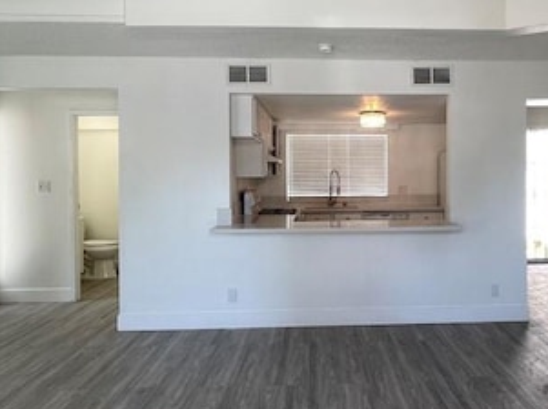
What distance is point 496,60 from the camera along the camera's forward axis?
4.16 meters

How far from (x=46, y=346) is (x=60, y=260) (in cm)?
156

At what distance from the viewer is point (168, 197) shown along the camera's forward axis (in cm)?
459

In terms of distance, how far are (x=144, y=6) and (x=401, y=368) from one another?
3188 millimetres

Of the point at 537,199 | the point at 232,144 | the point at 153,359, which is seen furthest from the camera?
the point at 537,199

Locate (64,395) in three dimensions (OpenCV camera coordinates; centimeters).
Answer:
(-132, 122, 345)

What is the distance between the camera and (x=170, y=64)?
450 centimetres

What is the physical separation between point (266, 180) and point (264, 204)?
0.38 m

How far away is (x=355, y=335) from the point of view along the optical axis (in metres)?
4.22

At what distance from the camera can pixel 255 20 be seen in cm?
337

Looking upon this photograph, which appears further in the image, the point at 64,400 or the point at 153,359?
the point at 153,359

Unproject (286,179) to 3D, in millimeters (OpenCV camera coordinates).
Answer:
(264, -444, 7841)

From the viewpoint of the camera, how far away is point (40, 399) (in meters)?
3.43

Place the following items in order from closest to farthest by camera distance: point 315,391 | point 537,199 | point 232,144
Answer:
point 315,391
point 232,144
point 537,199

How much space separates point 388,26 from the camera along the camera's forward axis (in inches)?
129

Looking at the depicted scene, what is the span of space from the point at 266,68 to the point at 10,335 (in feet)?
10.9

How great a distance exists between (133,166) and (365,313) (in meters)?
2.54

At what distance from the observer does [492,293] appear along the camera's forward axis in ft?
14.3

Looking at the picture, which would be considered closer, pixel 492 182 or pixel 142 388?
pixel 142 388

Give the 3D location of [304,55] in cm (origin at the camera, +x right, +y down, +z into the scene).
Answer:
(30, -137, 425)

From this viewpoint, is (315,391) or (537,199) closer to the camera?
(315,391)

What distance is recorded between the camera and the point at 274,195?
7.82 meters

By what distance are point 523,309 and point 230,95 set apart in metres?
3.45
